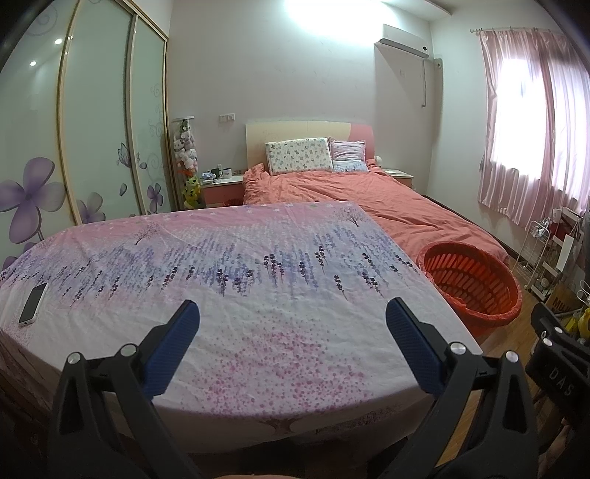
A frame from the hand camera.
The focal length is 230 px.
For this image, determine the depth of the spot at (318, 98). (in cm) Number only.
212.9
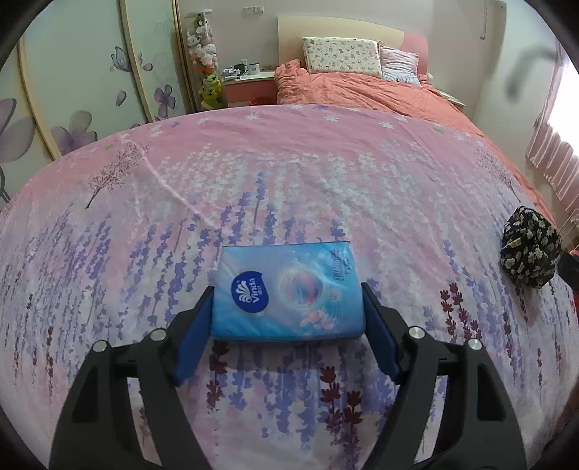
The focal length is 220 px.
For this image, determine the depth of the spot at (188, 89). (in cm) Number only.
159.1
